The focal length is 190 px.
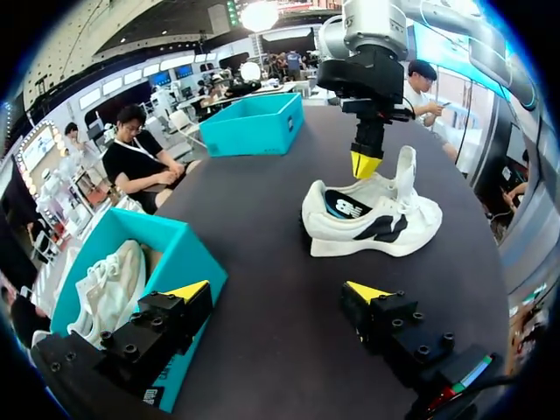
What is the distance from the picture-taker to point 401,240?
25.8 centimetres

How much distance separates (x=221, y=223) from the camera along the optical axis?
40.1cm

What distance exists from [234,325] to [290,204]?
271 millimetres

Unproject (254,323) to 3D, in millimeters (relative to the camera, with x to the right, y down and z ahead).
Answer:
(-37, 166, 246)

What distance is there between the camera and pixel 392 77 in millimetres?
146

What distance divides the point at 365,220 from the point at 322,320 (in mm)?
158

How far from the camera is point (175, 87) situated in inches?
168.04

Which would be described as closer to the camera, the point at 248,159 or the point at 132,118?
the point at 248,159

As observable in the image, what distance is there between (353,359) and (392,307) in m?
0.210

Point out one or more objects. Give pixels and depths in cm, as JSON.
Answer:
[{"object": "shoe", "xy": [372, 220], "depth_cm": 24.1}]

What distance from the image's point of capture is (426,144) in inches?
20.86

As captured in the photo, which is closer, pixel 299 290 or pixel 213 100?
pixel 299 290

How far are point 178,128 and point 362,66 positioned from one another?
2.980m

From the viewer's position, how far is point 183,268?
0.672ft

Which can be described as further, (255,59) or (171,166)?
(255,59)

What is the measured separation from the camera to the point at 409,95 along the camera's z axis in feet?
3.166

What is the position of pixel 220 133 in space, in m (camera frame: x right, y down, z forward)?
(-0.197, -0.274, 0.564)

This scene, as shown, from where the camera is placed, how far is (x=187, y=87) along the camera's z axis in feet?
13.559
